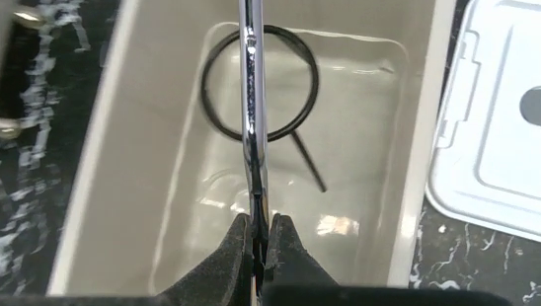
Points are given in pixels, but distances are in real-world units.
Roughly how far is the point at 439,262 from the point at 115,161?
273 millimetres

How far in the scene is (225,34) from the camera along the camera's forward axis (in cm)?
40.2

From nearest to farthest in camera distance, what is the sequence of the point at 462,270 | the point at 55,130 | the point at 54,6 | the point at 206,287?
the point at 206,287 < the point at 462,270 < the point at 55,130 < the point at 54,6

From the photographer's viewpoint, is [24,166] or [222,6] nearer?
[222,6]

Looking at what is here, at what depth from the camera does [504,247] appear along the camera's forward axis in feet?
1.141

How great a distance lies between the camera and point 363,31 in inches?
14.11

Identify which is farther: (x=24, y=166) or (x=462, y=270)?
(x=24, y=166)

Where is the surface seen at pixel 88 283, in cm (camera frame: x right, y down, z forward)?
(-12.2, 8.8, 28.7)

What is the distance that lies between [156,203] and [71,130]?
0.551 feet

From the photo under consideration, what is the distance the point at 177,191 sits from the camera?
0.381 metres

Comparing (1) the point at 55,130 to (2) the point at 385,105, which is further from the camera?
(1) the point at 55,130

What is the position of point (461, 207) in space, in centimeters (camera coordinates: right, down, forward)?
(16.0, 4.6, 35.0)

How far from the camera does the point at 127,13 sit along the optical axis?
296 millimetres

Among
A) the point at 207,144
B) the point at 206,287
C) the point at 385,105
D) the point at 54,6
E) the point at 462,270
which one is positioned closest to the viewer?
the point at 206,287

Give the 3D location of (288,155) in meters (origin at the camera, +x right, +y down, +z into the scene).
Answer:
(0.017, 0.003, 0.401)

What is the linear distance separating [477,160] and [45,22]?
18.56 inches

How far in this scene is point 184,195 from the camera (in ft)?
1.282

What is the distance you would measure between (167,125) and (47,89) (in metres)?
0.204

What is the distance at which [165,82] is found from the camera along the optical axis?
0.342 meters

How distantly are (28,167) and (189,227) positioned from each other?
0.650 ft

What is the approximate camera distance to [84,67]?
0.470 m

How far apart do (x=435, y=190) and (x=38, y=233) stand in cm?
39.3

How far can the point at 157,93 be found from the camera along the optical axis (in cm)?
33.4
